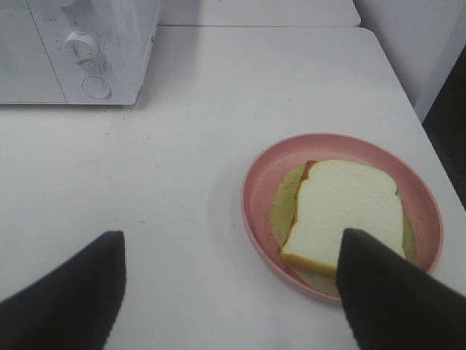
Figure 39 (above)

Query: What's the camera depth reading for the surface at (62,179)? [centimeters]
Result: 45.5
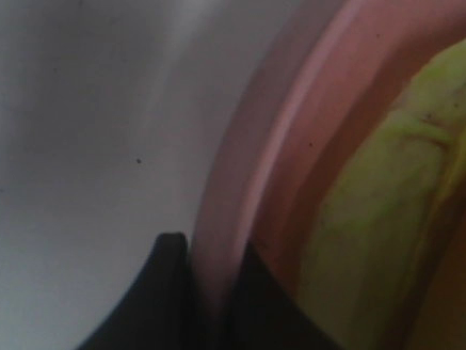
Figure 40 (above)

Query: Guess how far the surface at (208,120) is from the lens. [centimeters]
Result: 20.5
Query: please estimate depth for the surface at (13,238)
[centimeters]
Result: 17.3
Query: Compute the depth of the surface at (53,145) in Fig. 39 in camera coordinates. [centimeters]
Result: 49.0
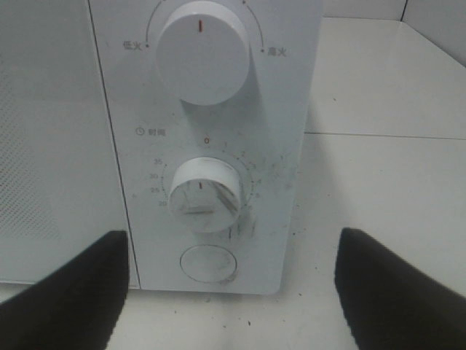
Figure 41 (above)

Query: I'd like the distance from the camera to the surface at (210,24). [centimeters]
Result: 13.4
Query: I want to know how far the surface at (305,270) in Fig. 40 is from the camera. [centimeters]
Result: 12.6
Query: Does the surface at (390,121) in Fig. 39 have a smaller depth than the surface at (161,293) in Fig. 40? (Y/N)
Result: N
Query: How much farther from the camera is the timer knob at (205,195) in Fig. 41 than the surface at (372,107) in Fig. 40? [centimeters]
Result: 5.3
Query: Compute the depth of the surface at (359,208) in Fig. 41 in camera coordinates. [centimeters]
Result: 35.4
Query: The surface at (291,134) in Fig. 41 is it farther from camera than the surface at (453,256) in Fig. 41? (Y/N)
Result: N
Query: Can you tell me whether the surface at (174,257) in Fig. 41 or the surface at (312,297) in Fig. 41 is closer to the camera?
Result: surface at (174,257) in Fig. 41
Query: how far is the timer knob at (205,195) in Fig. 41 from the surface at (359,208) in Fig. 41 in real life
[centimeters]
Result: 22.4
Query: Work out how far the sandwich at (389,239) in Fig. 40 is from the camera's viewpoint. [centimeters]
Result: 12.8
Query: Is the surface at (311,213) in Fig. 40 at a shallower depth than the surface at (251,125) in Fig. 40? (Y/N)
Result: N
